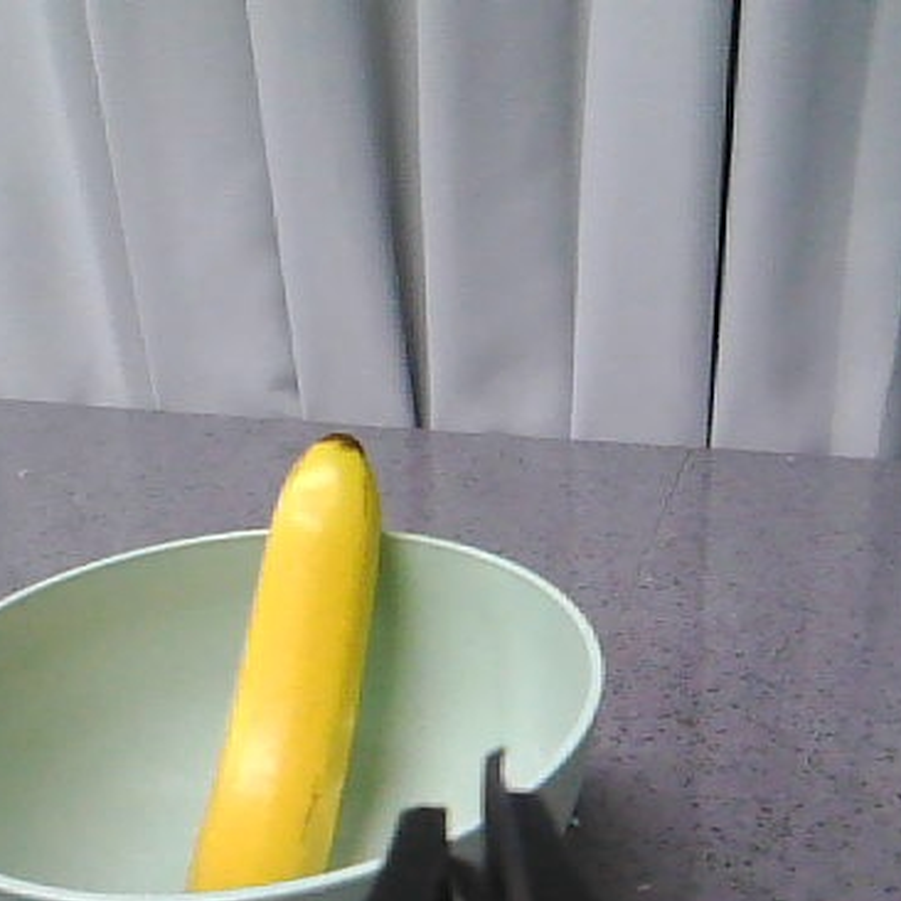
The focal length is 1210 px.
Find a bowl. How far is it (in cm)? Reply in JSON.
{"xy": [48, 744], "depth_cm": 39.3}
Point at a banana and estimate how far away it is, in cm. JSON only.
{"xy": [272, 818], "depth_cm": 35.7}
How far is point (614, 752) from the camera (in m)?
0.471
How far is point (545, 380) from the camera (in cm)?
80.3
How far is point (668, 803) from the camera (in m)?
0.439
